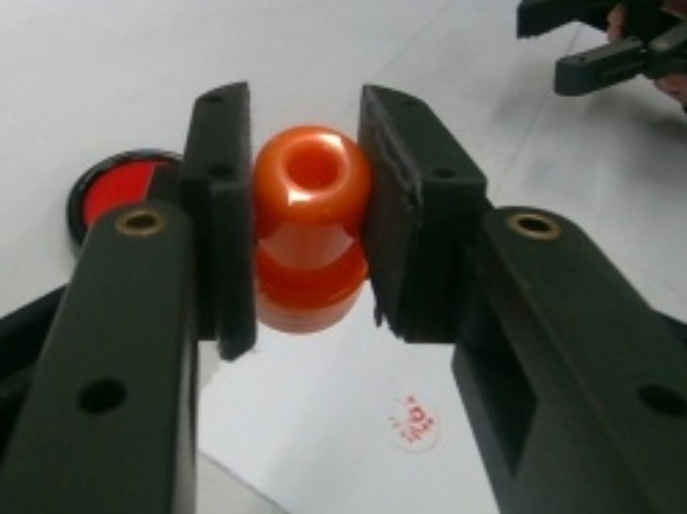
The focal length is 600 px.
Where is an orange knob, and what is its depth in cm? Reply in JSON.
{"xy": [309, 177], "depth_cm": 10.4}
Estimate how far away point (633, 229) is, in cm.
31.7
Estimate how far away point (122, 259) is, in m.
0.07
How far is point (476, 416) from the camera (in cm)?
7.8
